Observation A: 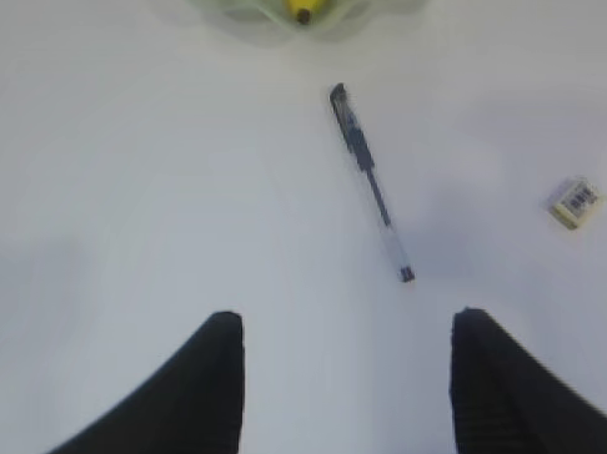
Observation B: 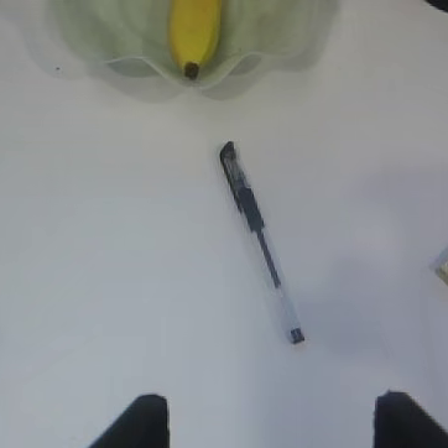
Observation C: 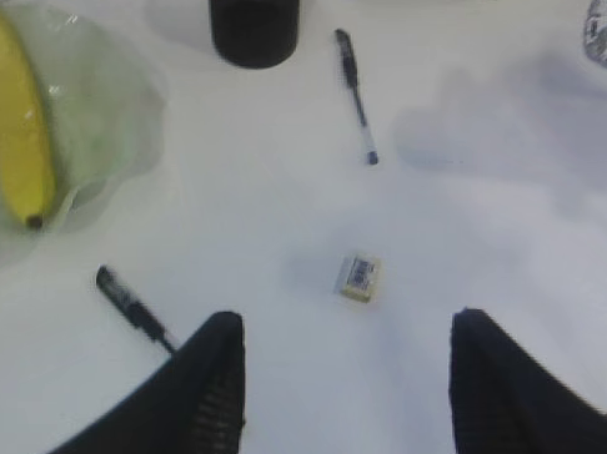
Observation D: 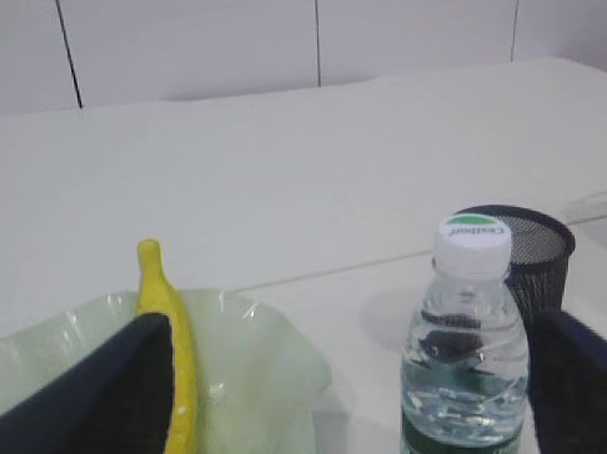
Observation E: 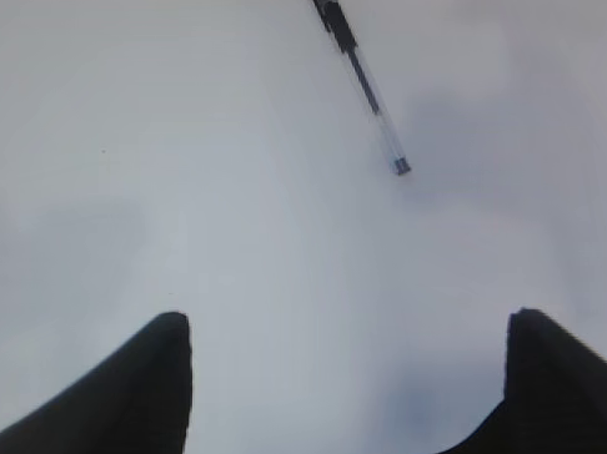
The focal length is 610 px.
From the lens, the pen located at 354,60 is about 37 centimetres away.
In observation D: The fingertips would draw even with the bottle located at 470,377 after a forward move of 12 centimetres.
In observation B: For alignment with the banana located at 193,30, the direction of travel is left.
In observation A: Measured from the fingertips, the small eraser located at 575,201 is 34 centimetres away.
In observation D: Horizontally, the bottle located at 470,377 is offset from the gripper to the right.
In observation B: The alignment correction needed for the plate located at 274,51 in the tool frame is 0 centimetres right and 7 centimetres up.
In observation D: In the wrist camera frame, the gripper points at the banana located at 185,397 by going down.
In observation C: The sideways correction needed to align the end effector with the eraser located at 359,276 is 1 centimetre right.
